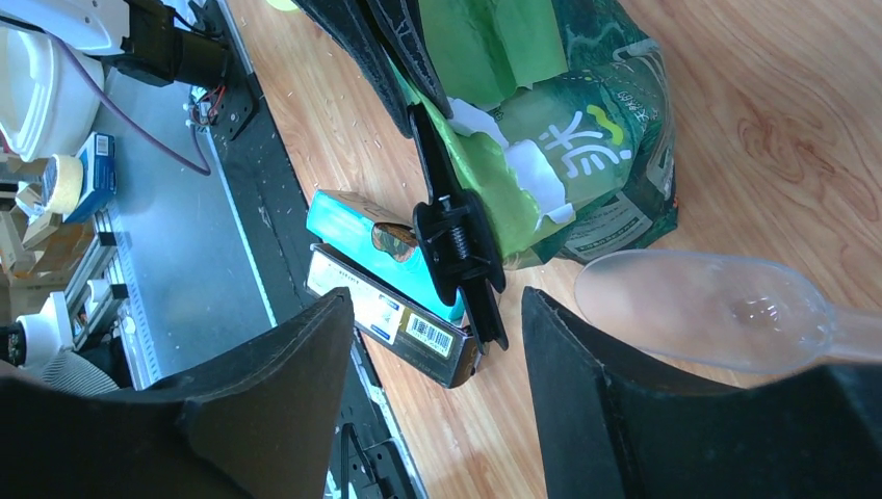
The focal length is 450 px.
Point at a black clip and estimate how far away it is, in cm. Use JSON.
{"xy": [451, 224], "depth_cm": 15.2}
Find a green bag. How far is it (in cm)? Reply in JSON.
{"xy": [549, 62], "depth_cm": 17.7}
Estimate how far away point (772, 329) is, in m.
0.24
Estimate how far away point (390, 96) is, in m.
0.15
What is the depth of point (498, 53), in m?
0.18
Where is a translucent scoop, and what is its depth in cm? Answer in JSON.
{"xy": [730, 312], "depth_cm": 26.4}
